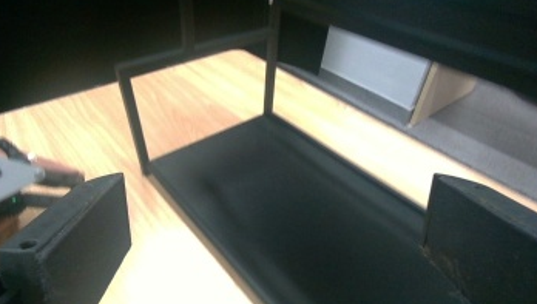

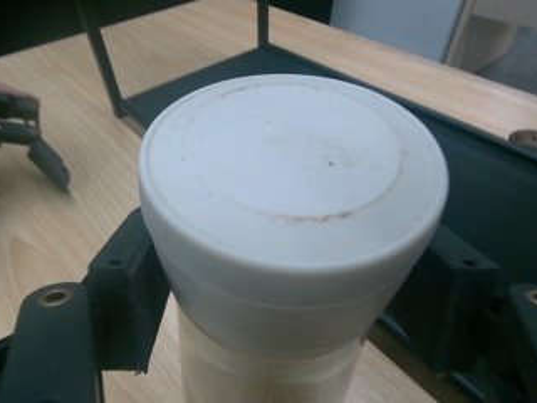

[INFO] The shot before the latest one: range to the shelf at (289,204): 31.6 centimetres
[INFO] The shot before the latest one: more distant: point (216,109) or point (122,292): Point (216,109)
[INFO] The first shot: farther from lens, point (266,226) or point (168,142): Point (168,142)
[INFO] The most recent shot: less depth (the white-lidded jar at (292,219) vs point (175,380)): The white-lidded jar at (292,219)
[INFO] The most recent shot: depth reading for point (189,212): 6.0 centimetres
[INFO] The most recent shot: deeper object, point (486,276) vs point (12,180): Point (12,180)
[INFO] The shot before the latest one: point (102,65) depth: 108.2 centimetres
